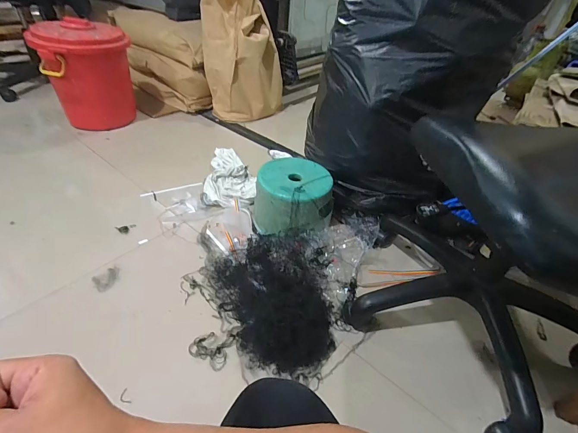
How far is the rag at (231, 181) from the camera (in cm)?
120.8
